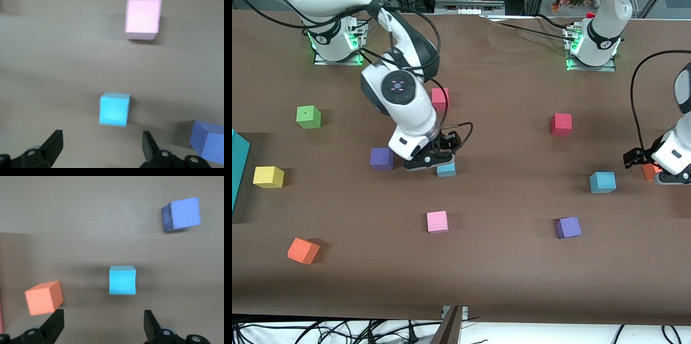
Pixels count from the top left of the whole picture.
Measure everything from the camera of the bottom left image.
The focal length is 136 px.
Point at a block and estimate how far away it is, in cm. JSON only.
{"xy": [122, 279], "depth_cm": 31.0}
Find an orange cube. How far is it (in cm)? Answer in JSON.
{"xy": [44, 298], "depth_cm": 32.0}
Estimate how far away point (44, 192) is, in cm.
34.5
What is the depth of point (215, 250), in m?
0.356
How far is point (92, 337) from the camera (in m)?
0.397
